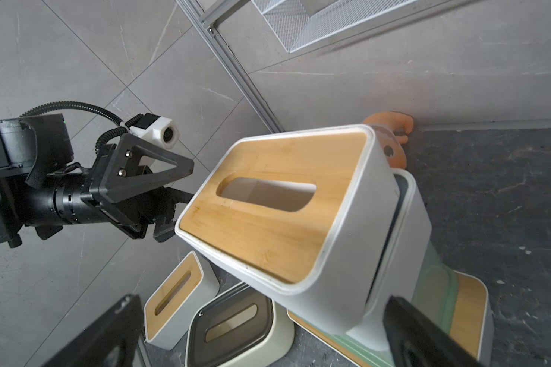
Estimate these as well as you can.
In this image, is the bamboo-lidded box at [288, 212] narrower than 0.09 meters? Answer yes or no.
No.
Tell me the distance from the camera to the bamboo-lidded box at [288, 212].
0.173 meters.
